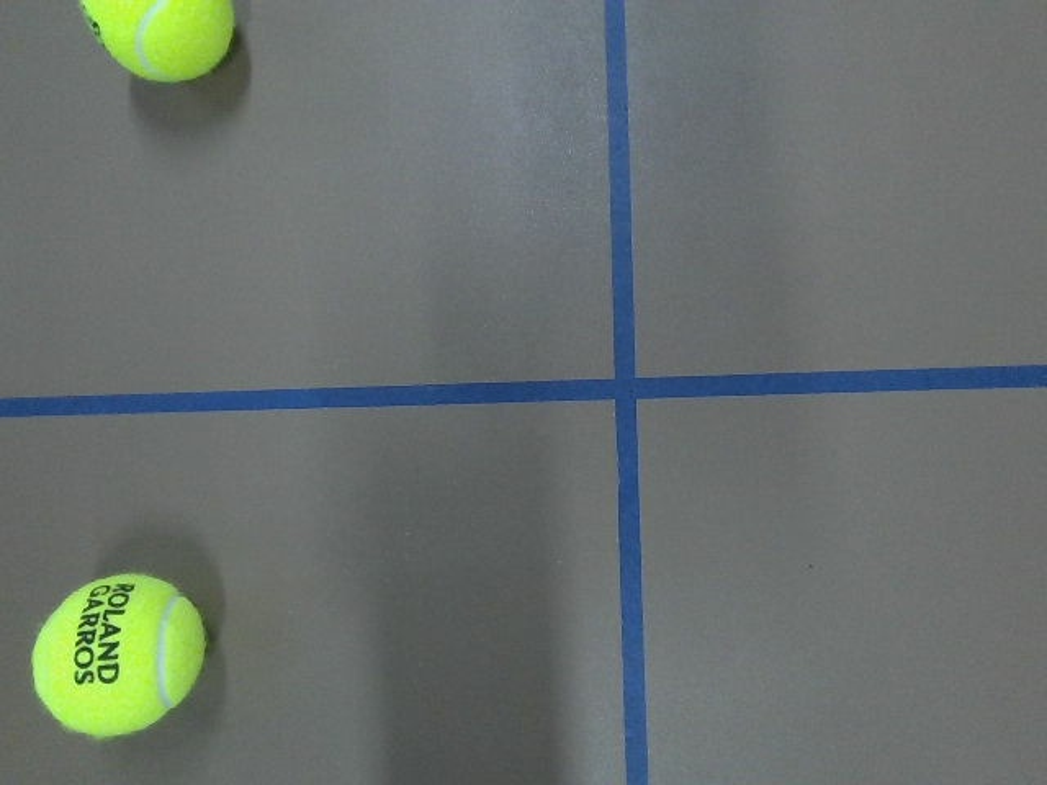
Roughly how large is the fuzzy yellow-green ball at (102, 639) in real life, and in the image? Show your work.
Physical size ~ 6.5 cm
Edge pixels: (64, 601), (170, 707)
Size in the image = sqrt((170 - 64)**2 + (707 - 601)**2) = 150 px
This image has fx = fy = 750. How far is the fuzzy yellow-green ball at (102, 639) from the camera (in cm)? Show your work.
Distance from the camera = focal length * physical size / size in the image = 750 * 6.5 / 150 = 32.5 cm
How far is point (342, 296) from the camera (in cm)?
38.3
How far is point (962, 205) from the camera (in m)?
0.355
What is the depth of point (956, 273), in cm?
35.2
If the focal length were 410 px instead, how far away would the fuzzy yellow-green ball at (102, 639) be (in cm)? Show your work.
Distance from the camera = focal length * physical size / size in the image = 410 * 6.5 / 150 = 17.8 cm
